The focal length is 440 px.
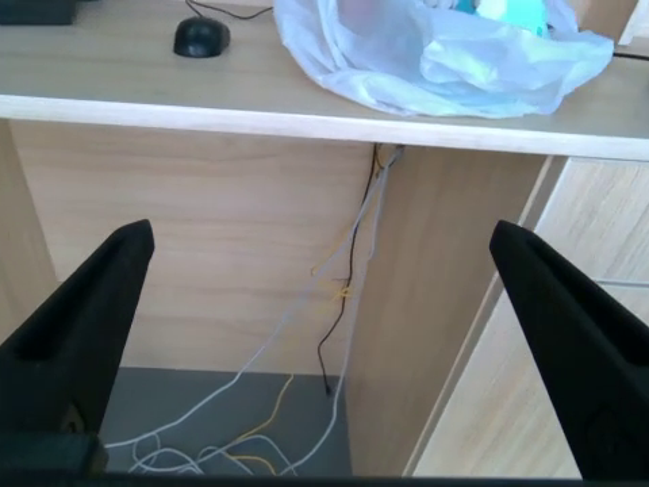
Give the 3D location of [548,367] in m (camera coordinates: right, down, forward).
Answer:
(0.053, 0.030, 0.107)

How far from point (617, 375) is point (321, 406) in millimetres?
1105

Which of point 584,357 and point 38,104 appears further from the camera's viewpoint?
point 38,104

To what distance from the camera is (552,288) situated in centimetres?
10.6

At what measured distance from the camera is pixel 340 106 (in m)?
0.342

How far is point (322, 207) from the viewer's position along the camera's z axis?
2.897ft

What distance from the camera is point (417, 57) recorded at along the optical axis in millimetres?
311

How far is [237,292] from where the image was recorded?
1.022m

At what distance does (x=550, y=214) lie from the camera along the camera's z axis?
396 millimetres

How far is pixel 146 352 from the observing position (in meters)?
1.149

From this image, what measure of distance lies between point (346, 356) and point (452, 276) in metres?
0.627

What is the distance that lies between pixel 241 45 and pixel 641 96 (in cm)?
41.7

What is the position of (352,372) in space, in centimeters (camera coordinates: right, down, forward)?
(6.9, 31.0, 104.9)

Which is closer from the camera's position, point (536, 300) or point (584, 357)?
point (584, 357)

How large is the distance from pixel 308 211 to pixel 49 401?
0.825m

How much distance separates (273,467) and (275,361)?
264 millimetres

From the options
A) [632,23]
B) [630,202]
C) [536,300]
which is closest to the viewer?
[536,300]

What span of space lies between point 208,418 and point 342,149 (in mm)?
733

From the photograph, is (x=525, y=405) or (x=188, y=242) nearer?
(x=525, y=405)

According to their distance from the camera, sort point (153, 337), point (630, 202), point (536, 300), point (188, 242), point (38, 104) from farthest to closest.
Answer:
point (153, 337)
point (188, 242)
point (630, 202)
point (38, 104)
point (536, 300)

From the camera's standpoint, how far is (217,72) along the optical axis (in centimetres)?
39.7

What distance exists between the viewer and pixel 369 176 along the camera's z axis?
842 mm

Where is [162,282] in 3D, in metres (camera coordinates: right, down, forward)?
(-0.372, 0.091, 0.995)
